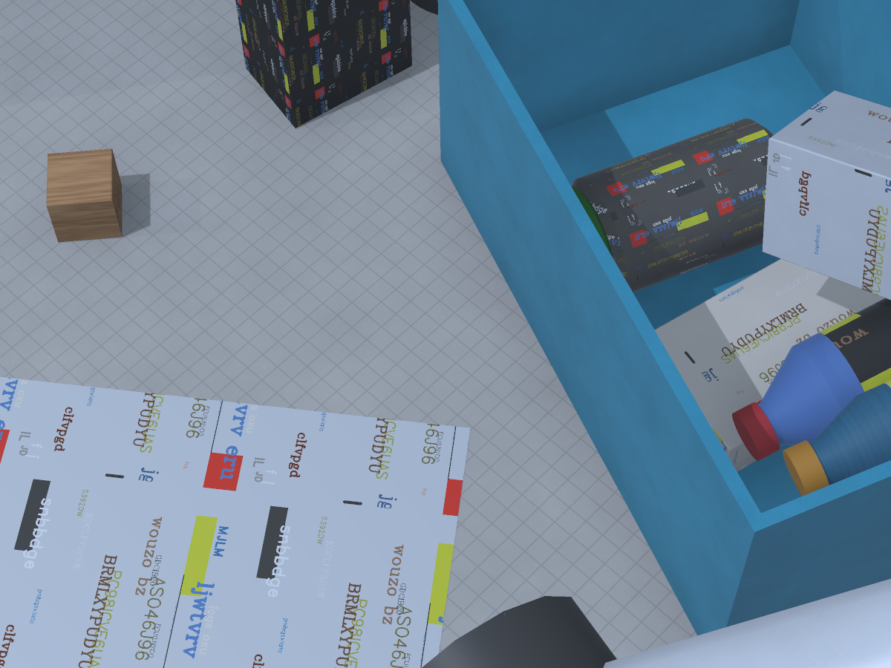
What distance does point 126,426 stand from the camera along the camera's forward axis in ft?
3.68

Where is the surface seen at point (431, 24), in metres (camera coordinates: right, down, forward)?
(-0.010, -0.211, 1.285)

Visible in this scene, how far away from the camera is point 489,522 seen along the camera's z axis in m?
1.09

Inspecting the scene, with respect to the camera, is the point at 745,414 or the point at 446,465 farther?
the point at 446,465

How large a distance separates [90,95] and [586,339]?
40.9 cm

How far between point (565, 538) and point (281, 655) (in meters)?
0.17

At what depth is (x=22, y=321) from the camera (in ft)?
3.81

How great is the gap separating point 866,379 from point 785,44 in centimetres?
33.2

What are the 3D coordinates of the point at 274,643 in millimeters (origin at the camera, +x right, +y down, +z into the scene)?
(-95, 172, 1048)

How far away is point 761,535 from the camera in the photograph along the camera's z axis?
0.90 m

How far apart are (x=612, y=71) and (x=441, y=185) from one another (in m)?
0.13

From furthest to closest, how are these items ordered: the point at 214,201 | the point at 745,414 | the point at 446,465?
the point at 214,201 > the point at 446,465 > the point at 745,414

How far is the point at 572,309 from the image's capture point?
3.459ft

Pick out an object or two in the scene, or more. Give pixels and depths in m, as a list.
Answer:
- bottle (819, 381): 1.019 m
- jar (681, 202): 1.112 m

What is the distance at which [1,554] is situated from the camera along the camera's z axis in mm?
1078

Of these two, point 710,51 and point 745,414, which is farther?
point 710,51

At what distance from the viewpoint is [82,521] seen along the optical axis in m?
1.09

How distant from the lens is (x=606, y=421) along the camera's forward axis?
106.9cm
